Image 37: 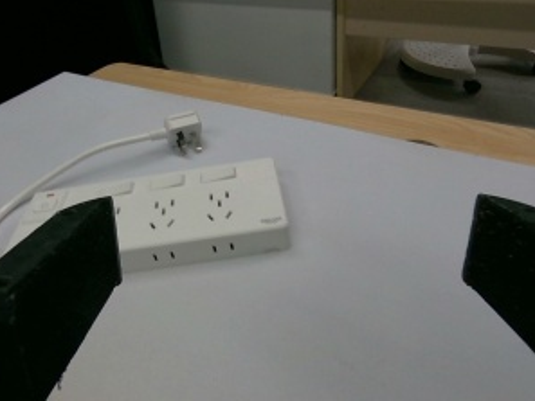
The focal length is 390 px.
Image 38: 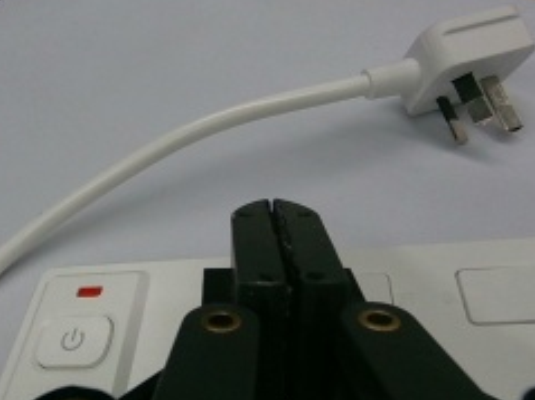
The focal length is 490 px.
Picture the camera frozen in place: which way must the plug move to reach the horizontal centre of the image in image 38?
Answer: left
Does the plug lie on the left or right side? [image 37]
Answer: left
